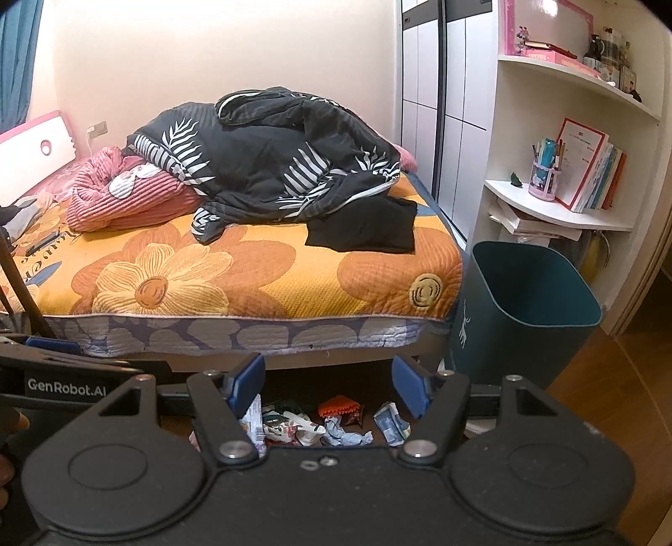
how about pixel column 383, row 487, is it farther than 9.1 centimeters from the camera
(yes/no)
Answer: No
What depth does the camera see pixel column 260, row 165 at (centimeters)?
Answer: About 69.1 centimeters.
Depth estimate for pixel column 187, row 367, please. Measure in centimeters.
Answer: Looks like 61.7 centimeters.
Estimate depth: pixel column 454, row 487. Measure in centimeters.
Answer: 4.4 centimeters or so.
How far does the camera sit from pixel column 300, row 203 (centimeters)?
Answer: Its depth is about 68.3 centimeters.
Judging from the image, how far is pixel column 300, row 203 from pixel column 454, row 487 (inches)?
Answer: roughly 26.9 inches
